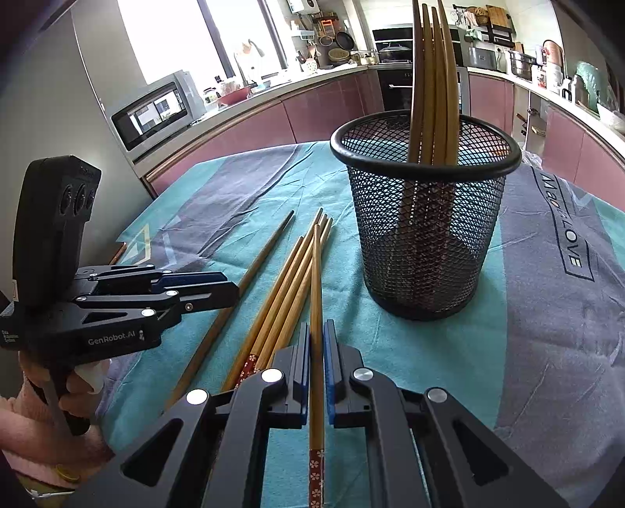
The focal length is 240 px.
Question: How far does pixel 218,246 lie from the point of view of this shot?
Answer: approximately 227mm

Question: How far apart, point to point, are pixel 140,144 and pixel 142,138?
Answer: approximately 23mm

Question: depth of pixel 325,435
Answer: approximately 101mm

